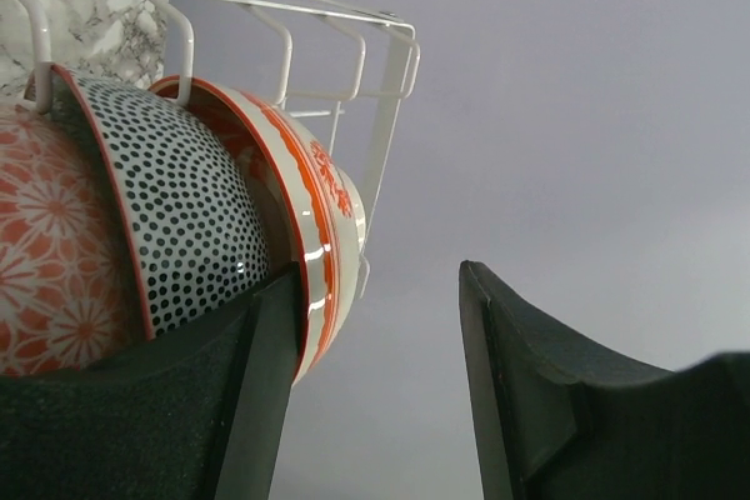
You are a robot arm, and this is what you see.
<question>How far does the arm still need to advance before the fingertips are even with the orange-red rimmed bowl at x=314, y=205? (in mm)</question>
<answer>6 mm</answer>
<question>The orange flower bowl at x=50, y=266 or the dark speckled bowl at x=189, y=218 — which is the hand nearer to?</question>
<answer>the dark speckled bowl</answer>
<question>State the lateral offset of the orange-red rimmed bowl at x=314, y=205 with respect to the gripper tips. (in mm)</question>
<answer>18 mm left</answer>
